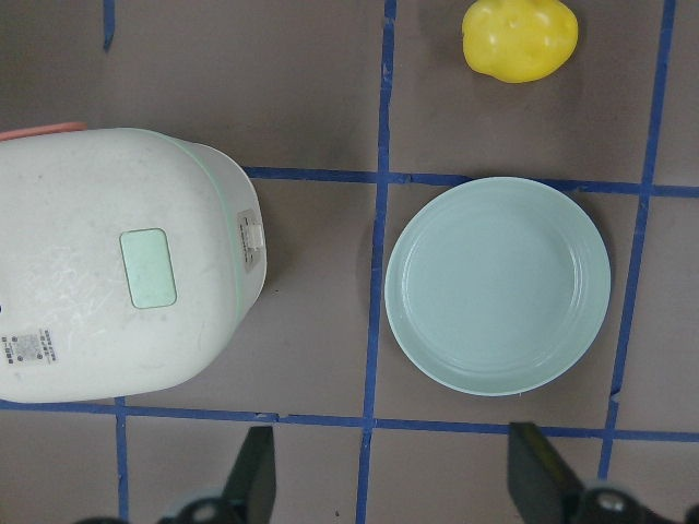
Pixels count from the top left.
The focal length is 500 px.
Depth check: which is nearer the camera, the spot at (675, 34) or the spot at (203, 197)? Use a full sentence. Checking the spot at (675, 34) against the spot at (203, 197), the one with less depth is the spot at (203, 197).
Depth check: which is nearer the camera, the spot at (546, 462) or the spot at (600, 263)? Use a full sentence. Checking the spot at (546, 462) against the spot at (600, 263), the one with less depth is the spot at (546, 462).
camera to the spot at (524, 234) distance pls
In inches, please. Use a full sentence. Looking through the camera, the spot at (524, 234) is about 18.1in away.
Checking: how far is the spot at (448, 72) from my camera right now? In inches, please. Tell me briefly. The spot at (448, 72) appears at a camera distance of 17.5in.
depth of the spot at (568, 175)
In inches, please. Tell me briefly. The depth of the spot at (568, 175) is 18.0in.
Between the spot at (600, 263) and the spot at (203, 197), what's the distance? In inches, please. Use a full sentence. distance from the spot at (600, 263) to the spot at (203, 197) is roughly 13.8in
